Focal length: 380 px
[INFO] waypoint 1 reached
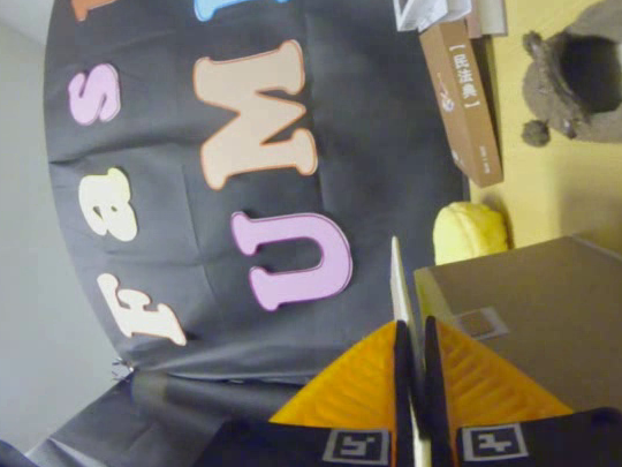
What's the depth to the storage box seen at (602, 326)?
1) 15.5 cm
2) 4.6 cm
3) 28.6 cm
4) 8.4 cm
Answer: 1) 15.5 cm
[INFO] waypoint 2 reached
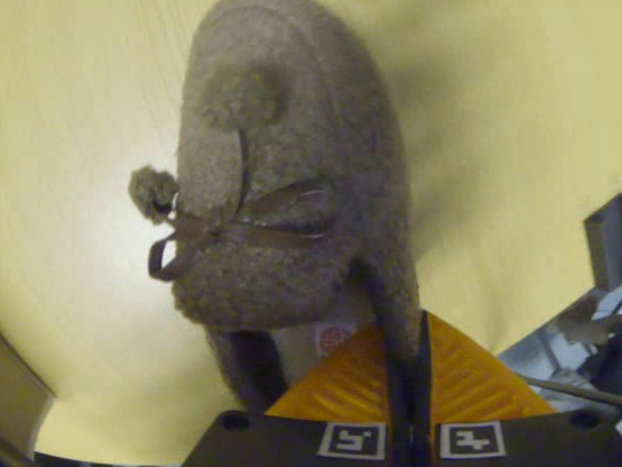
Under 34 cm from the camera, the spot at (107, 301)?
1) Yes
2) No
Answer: 1) Yes
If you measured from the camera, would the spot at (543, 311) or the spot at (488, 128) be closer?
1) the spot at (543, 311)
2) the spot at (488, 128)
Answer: 2) the spot at (488, 128)
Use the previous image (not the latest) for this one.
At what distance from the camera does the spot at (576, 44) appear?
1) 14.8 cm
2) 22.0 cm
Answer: 1) 14.8 cm
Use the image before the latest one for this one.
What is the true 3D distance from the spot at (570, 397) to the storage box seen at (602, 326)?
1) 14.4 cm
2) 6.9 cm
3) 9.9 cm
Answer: 2) 6.9 cm
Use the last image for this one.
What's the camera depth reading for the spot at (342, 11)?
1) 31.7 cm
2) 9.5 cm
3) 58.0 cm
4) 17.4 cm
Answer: 4) 17.4 cm
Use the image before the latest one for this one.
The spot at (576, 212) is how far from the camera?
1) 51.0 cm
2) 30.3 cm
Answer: 2) 30.3 cm
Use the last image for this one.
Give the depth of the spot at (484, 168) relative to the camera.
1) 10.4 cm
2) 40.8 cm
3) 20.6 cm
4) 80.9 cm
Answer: 3) 20.6 cm
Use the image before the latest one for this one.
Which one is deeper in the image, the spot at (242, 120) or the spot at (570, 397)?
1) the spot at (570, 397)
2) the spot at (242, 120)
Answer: 2) the spot at (242, 120)
